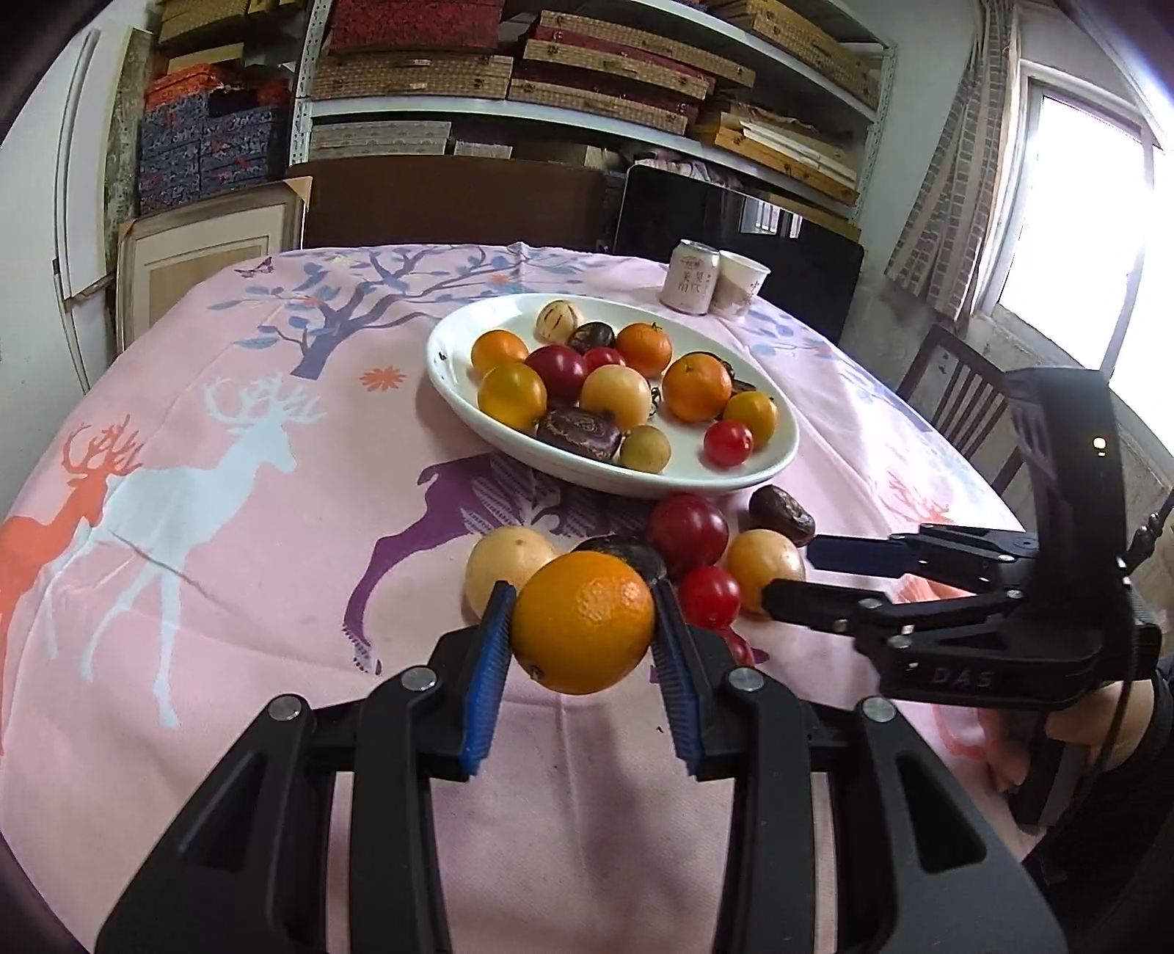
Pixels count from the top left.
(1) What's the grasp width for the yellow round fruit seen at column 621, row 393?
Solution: Looks like 4.2 centimetres.
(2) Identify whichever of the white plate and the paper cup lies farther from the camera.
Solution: The paper cup sits farther back.
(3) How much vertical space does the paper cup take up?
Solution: It stands 7.8 centimetres high.
